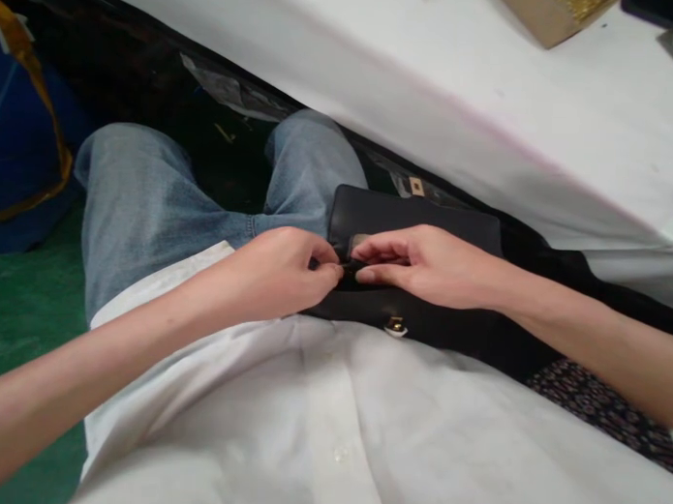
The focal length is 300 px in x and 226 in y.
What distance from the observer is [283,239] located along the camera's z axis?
0.228 metres

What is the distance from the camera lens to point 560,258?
1260 mm

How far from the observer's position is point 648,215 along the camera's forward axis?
429mm

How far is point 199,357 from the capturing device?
30.4 cm

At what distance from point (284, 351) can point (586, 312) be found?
0.243 meters

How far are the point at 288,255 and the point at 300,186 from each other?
219mm

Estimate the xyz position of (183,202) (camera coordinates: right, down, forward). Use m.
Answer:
(-0.201, -0.088, 0.377)

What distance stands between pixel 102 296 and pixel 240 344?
187 millimetres

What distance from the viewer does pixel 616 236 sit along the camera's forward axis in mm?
488

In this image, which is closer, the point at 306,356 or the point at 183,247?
the point at 306,356

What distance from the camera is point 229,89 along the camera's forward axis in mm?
818

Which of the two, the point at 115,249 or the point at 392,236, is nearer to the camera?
the point at 392,236

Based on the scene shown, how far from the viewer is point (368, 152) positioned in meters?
0.998

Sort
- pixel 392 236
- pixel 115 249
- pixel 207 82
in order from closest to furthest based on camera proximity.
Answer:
pixel 392 236 → pixel 115 249 → pixel 207 82

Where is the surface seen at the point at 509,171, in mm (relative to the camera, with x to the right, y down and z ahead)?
(242, -151, 411)

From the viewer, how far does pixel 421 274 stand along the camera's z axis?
259 millimetres

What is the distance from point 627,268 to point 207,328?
733 mm

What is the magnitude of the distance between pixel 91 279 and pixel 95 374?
9.88 inches

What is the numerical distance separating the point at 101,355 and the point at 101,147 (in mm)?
375

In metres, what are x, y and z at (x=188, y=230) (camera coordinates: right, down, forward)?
(-0.193, -0.039, 0.380)

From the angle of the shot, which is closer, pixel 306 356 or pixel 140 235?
pixel 306 356

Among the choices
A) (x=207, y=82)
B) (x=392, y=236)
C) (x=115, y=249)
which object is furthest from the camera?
(x=207, y=82)

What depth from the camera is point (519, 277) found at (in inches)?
9.43
